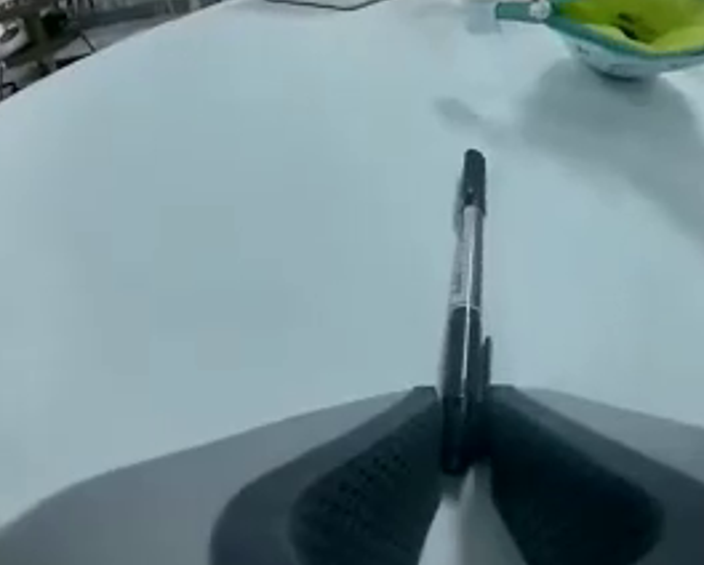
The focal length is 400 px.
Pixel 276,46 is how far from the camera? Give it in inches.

about 13.5 inches

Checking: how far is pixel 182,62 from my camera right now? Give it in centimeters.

about 33.2 centimeters

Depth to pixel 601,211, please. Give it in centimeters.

about 16.2 centimeters

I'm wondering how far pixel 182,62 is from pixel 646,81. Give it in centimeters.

about 42.0 centimeters

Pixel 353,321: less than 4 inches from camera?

no

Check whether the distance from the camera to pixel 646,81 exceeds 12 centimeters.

yes

